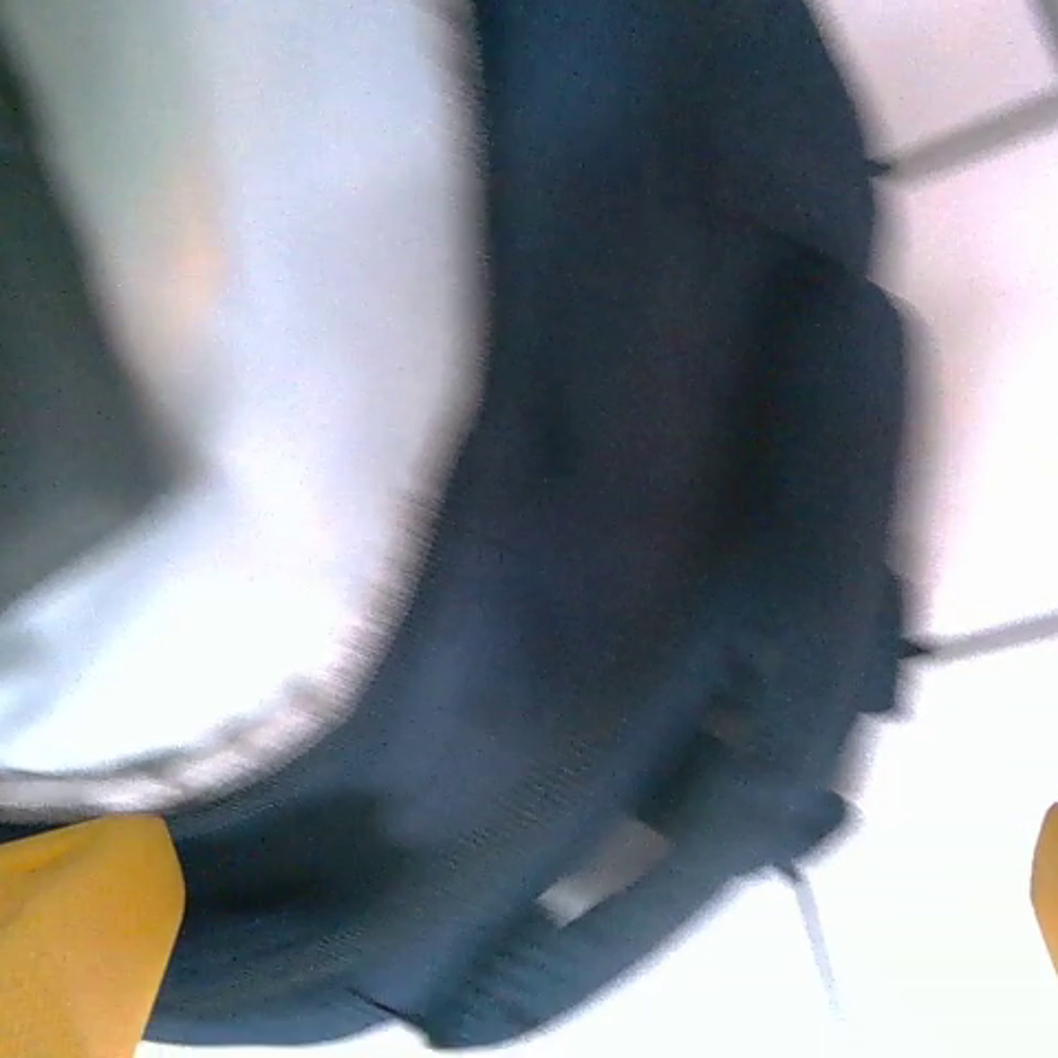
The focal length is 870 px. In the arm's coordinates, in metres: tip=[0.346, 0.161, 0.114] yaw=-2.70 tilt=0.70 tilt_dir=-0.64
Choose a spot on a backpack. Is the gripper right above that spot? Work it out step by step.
Backpack: pixel (594, 726)
Where the gripper would land: (742, 775)
Error right in the image ≈ -0.024 m
Error up in the image ≈ 0.009 m
Image right, in the arm's axes = (cos(yaw), sin(yaw)) = (cos(-2.70), sin(-2.70)) = (-0.904, -0.427)
Image up, in the arm's axes = (-sin(yaw), cos(yaw)) = (0.427, -0.904)
Move = error right × image right + error up × image up = -0.024 × (-0.904, -0.427) + 0.009 × (0.427, -0.904) = (0.026, 0.002) m
Target = tip + move = (0.346, 0.161) + (0.026, 0.002) = (0.372, 0.163) m
Distance to move = √(0.026² + 0.002²) = 0.026 m
Lined up (within 0.02 m)? 0.026 ≥ 0.02, so no
